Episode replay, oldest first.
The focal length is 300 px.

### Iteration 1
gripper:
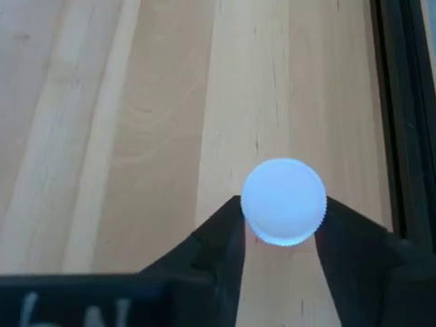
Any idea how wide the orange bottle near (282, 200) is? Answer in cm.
2.5

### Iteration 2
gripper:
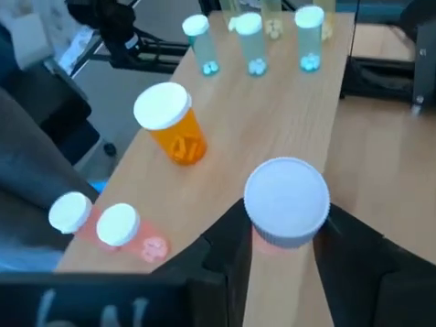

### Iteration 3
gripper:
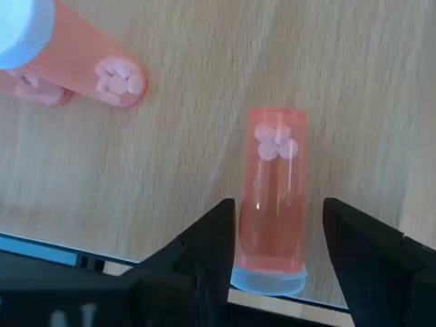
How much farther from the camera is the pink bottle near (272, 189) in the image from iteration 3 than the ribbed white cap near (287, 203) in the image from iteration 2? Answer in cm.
2.3
